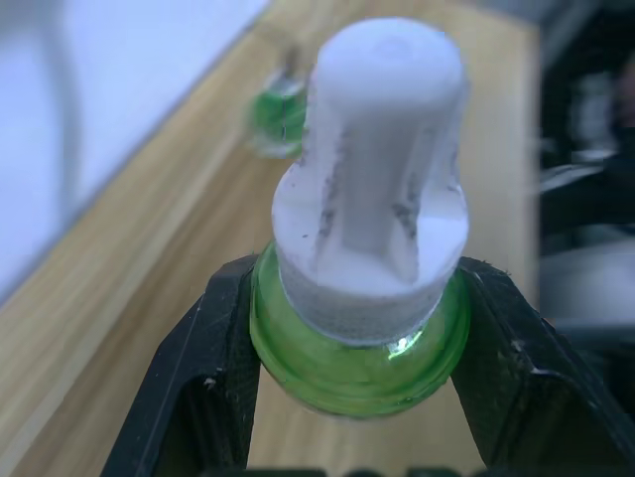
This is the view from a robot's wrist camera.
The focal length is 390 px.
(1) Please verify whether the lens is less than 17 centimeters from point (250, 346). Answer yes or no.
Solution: yes
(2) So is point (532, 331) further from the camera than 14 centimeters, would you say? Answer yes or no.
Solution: no
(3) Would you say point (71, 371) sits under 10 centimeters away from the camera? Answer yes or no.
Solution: no
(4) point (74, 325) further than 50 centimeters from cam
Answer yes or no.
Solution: no
